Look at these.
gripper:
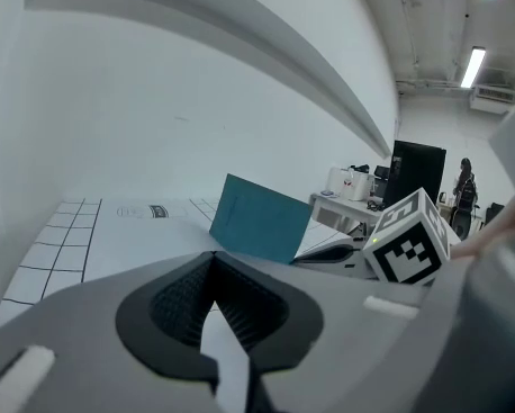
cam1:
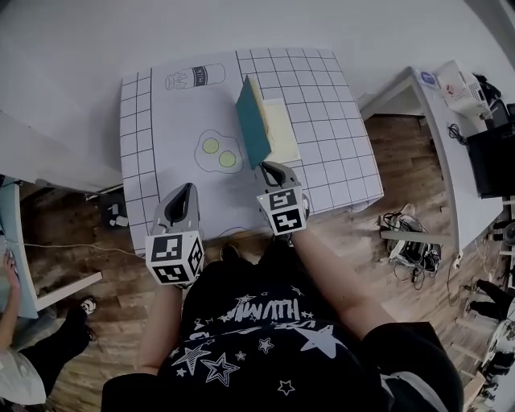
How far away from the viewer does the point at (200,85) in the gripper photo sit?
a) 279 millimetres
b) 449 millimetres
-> b) 449 millimetres
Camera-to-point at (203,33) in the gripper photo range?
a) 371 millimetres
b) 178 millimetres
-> a) 371 millimetres
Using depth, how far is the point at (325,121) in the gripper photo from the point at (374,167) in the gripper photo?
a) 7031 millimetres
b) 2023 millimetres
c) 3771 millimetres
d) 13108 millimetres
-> b) 2023 millimetres
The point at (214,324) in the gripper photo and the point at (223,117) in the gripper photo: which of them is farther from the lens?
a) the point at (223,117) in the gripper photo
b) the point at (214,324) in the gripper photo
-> a) the point at (223,117) in the gripper photo
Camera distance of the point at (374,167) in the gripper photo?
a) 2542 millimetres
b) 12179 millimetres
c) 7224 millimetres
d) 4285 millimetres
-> a) 2542 millimetres
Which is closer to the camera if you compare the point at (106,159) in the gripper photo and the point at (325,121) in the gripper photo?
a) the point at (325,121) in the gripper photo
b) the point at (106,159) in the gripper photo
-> b) the point at (106,159) in the gripper photo
